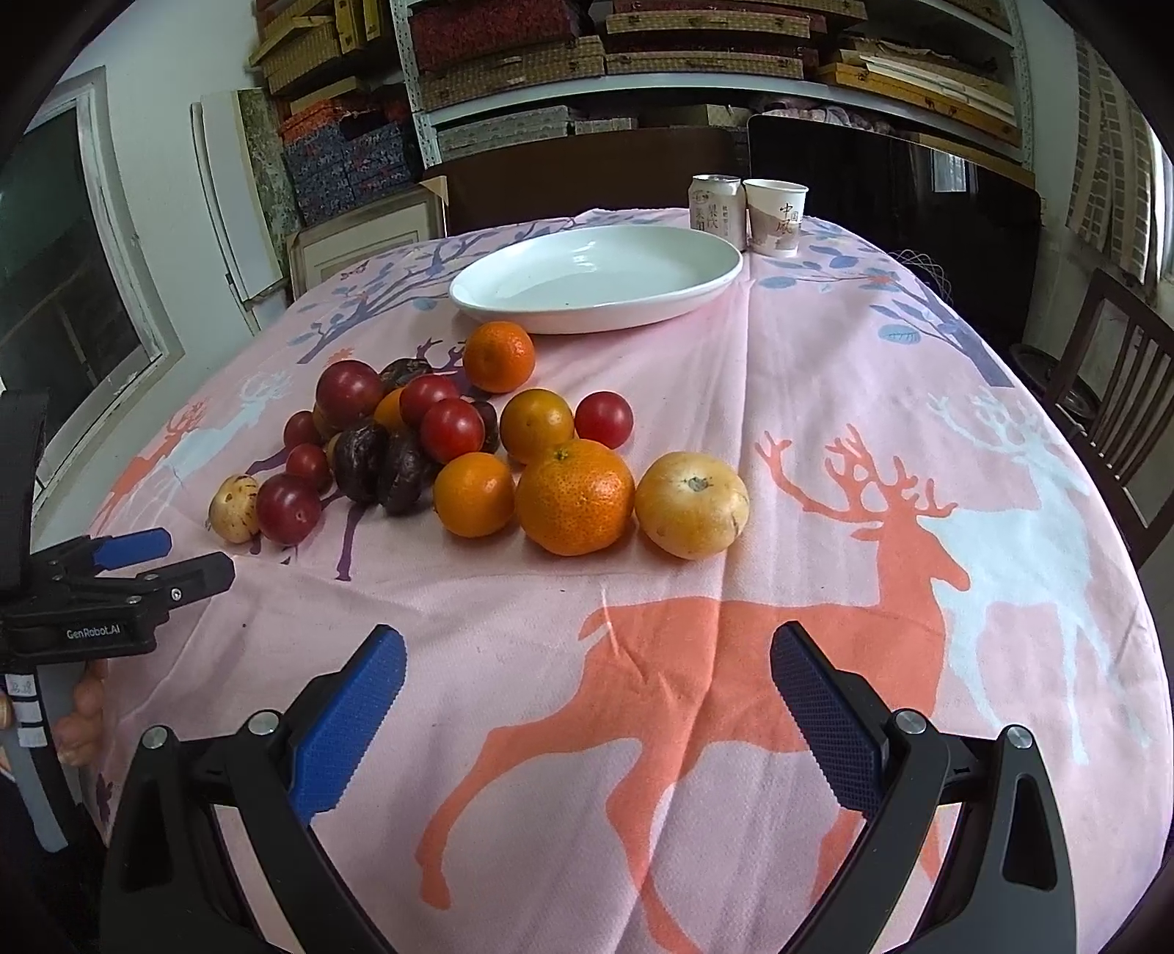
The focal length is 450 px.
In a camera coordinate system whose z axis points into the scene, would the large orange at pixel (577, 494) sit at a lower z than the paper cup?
yes
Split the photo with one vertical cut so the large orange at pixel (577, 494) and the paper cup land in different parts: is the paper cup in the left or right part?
right
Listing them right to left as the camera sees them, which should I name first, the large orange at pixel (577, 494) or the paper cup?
the paper cup
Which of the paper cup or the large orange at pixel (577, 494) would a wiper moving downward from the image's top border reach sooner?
the paper cup
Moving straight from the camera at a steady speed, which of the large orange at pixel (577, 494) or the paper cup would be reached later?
the paper cup
